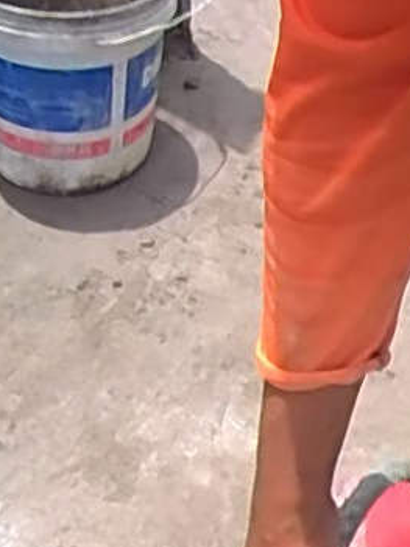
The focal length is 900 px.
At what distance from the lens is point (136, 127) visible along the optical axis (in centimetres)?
137.8

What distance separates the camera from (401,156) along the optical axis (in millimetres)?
401

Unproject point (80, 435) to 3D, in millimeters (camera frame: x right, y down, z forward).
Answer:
(-147, 191, 1110)

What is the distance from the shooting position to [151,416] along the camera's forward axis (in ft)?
3.730

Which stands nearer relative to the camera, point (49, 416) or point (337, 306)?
point (337, 306)

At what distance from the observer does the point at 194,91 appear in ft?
5.329

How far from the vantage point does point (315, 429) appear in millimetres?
491

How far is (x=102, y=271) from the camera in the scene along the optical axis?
51.09 inches

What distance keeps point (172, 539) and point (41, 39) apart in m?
0.629

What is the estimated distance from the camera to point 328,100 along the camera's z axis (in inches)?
15.05

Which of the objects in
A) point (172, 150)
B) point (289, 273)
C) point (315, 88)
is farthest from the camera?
point (172, 150)

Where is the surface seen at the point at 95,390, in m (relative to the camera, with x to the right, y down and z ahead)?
(-0.135, 0.144, 1.153)

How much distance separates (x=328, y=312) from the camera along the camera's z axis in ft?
1.450

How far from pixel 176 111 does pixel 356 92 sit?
1.220 meters

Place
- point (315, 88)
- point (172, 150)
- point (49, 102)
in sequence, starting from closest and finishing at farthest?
point (315, 88) < point (49, 102) < point (172, 150)

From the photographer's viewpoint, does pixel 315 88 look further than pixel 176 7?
No

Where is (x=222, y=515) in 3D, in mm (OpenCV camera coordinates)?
(21, 273, 1052)

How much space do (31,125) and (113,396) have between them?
1.381 feet

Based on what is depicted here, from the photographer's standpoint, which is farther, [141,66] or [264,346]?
[141,66]

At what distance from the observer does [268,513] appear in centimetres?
50.8

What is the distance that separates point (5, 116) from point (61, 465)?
51.4 cm

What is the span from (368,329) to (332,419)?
6.6 centimetres

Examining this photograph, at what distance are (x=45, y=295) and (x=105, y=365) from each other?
0.153m
